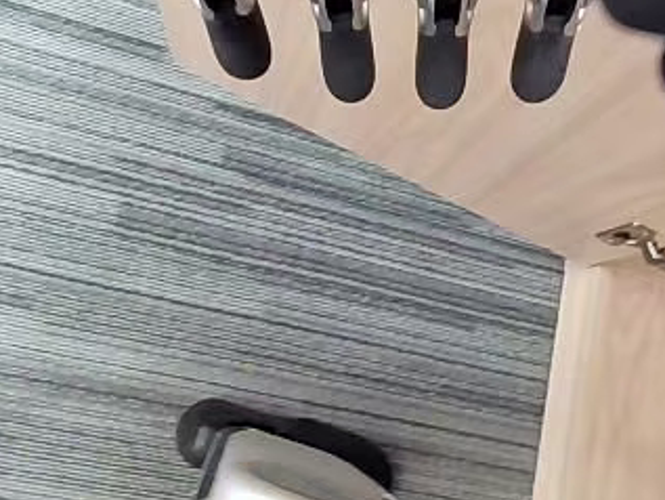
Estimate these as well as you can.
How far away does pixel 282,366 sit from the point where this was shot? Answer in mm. 599 millimetres.
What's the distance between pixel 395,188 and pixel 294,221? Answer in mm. 106 millimetres.
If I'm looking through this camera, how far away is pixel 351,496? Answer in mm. 306 millimetres.
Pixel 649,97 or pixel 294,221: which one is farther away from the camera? Pixel 294,221.
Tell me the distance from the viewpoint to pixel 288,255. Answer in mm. 614 millimetres.
